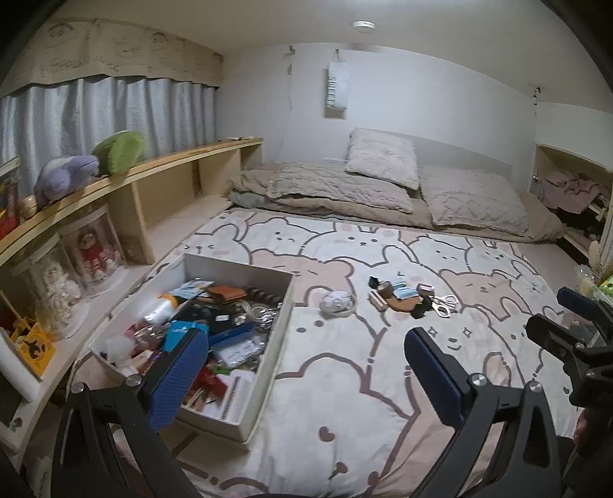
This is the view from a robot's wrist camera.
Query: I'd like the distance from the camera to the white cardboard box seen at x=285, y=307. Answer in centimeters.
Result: About 37.9 cm
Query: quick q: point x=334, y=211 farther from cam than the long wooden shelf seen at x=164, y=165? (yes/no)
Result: Yes
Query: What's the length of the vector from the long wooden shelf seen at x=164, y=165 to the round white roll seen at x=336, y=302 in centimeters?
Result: About 61.1 cm
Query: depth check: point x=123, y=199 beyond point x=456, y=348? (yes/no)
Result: Yes
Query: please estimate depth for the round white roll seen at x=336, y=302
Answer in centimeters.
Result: About 50.7 cm
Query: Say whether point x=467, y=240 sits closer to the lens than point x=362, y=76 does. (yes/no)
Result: Yes
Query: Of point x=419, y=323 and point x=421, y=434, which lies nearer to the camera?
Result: Point x=421, y=434
